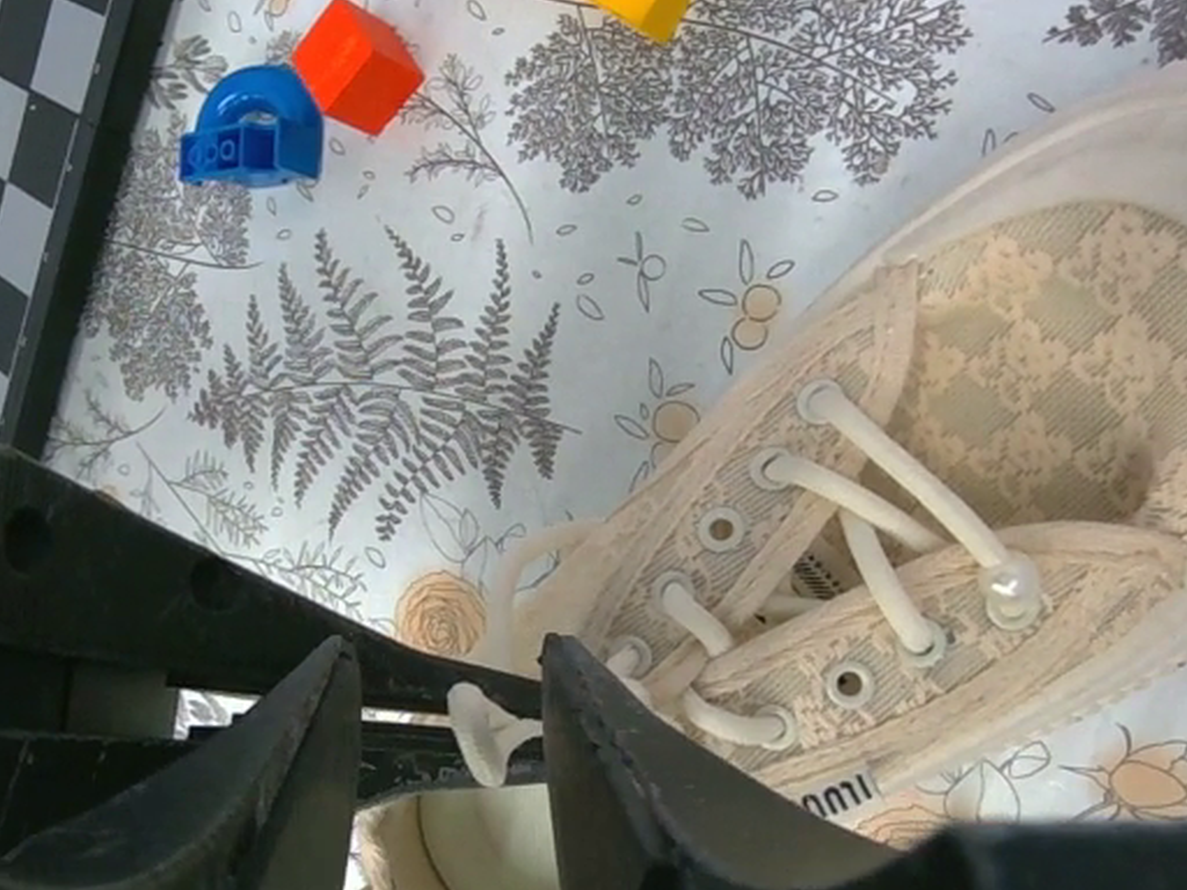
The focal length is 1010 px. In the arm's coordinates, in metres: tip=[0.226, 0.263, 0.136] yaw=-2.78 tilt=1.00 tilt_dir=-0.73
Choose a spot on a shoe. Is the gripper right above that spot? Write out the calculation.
Shoe: pixel (1076, 418)
Spot straight below the gripper: (639, 618)
Error right in the image: about 0.072 m
Error up in the image: about 0.039 m
Image right, in the arm's axes = (cos(yaw), sin(yaw)) = (cos(-2.78), sin(-2.78)) = (-0.935, -0.354)
Image up, in the arm's axes = (-sin(yaw), cos(yaw)) = (0.354, -0.935)
Move = error right * image right + error up * image up = 0.072 * (-0.935, -0.354) + 0.039 * (0.354, -0.935) = (-0.054, -0.062) m
New position = tip + move = (0.226, 0.263) + (-0.054, -0.062) = (0.172, 0.201) m
Length of the move = sqrt((-0.054)^2 + (-0.062)^2) = 0.082 m
Lined up (within 0.02 m)? 0.082 >= 0.02, so no
